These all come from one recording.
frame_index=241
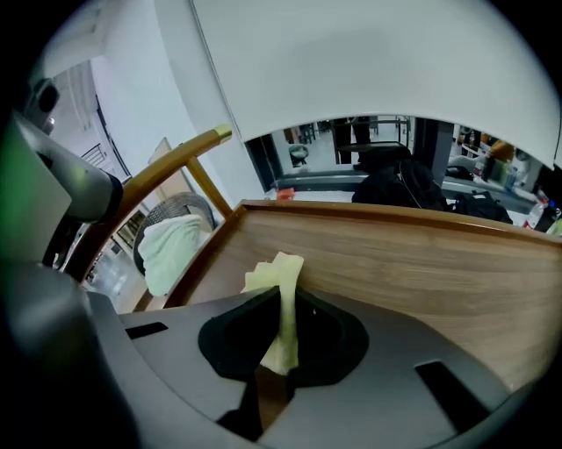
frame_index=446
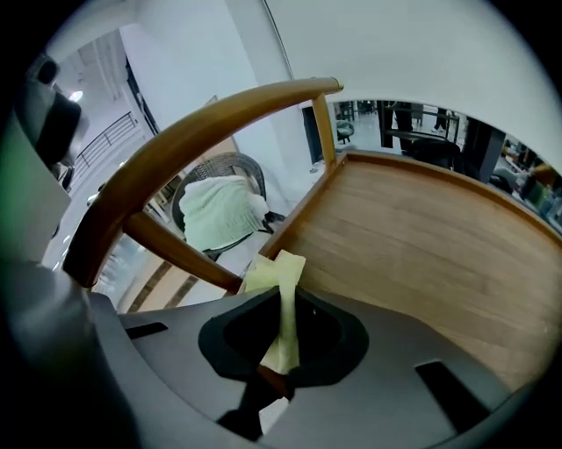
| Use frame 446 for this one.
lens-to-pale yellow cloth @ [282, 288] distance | 10.1 cm. |
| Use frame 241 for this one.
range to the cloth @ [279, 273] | 11.4 cm. |
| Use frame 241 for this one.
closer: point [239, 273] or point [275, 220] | Point [239, 273]. |
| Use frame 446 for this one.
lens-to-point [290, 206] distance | 86.2 cm. |
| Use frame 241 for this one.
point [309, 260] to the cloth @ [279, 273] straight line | 3.1 cm. |
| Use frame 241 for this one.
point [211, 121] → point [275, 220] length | 60.1 cm. |
